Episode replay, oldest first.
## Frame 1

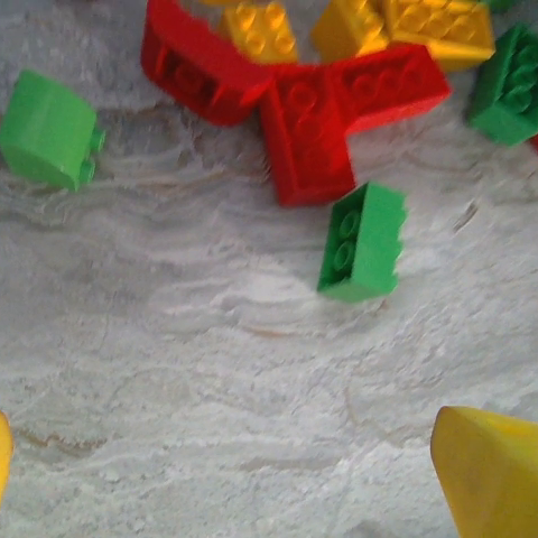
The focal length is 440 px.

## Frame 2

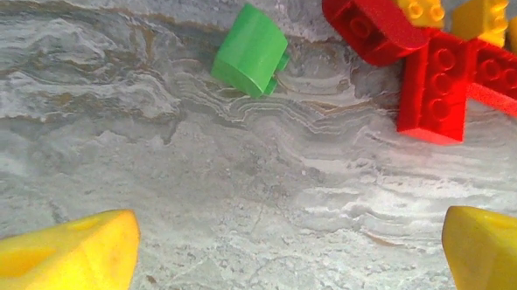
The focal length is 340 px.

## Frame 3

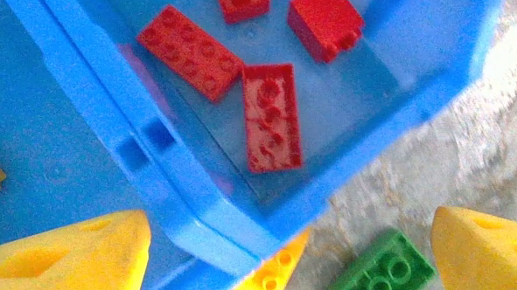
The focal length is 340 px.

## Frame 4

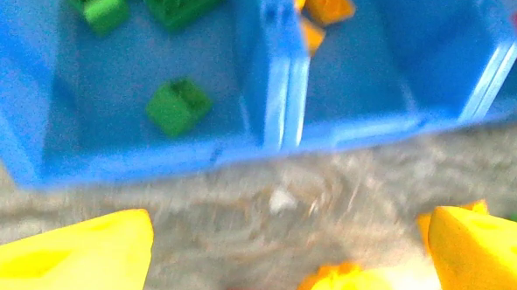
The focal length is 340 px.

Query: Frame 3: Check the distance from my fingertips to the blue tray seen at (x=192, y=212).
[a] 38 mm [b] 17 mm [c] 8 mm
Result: [a] 38 mm
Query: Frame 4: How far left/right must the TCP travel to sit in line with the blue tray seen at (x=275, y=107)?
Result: left: 7 mm
